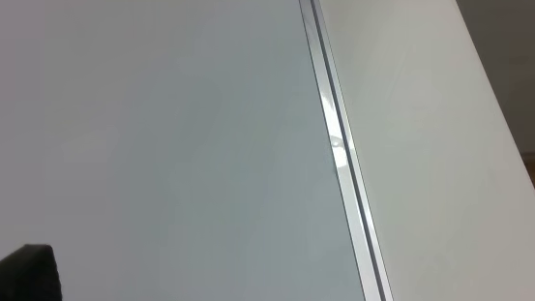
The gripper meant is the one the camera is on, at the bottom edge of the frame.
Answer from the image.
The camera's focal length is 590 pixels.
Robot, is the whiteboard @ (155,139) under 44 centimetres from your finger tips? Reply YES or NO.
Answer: YES.
